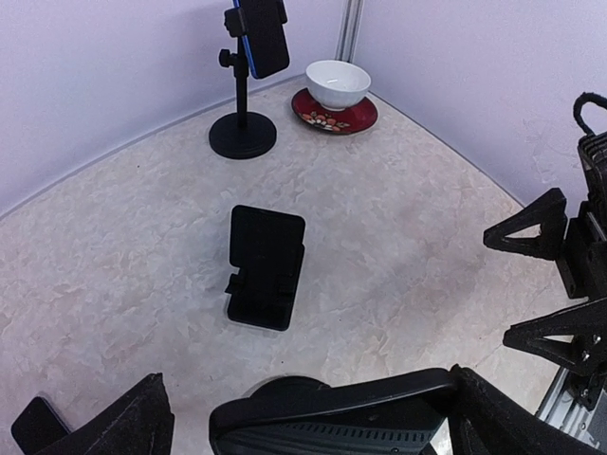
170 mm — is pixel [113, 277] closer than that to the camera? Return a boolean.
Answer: False
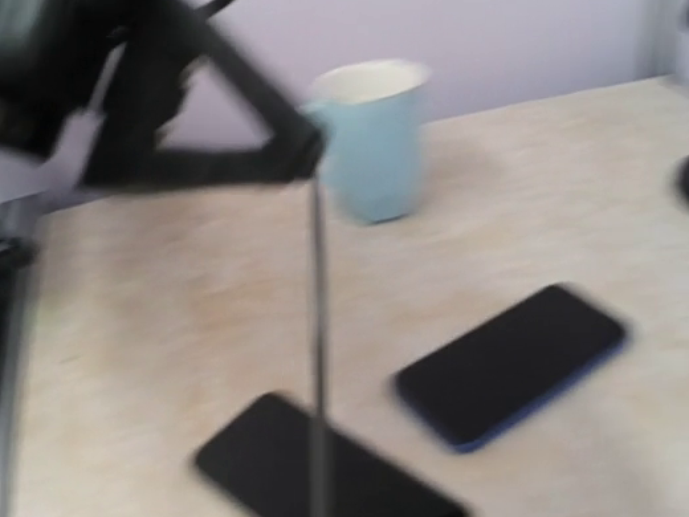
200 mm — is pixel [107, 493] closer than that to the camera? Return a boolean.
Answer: False
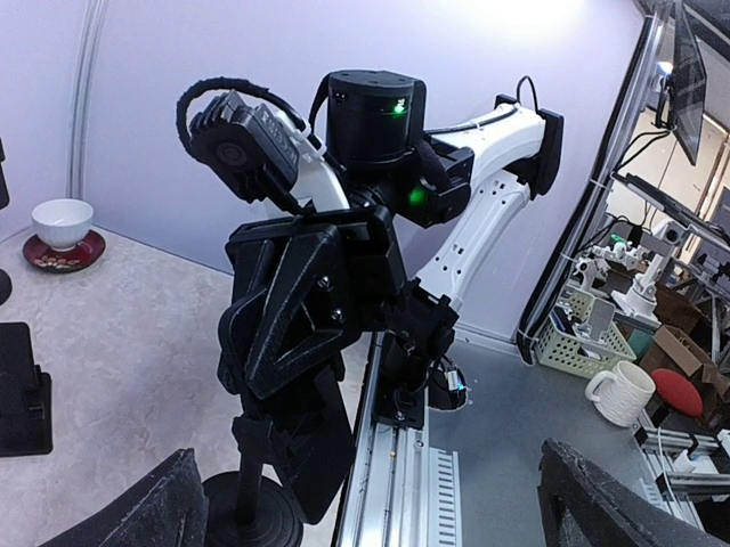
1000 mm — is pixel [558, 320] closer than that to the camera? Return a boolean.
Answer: True
